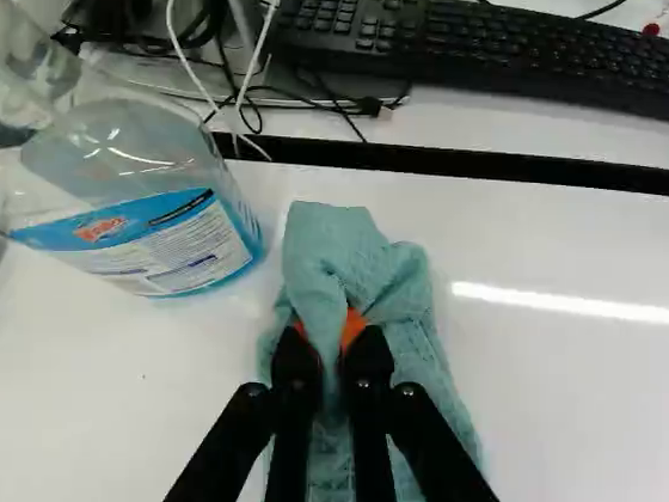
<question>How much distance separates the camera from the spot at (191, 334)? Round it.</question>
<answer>21 cm.</answer>
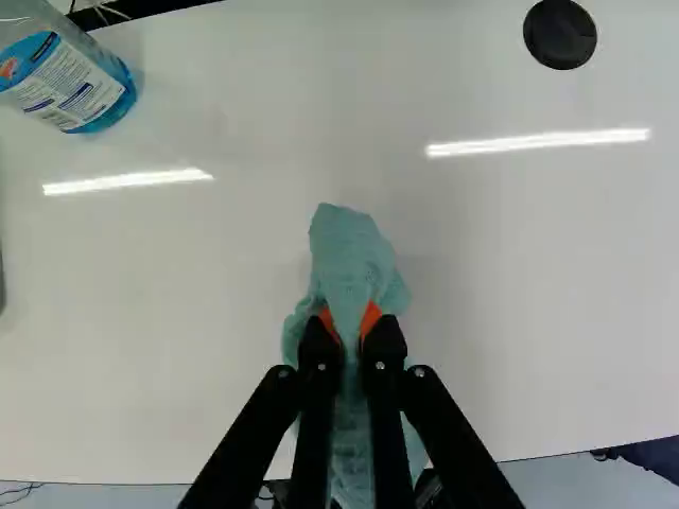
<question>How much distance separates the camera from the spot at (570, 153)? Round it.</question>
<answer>29 cm.</answer>
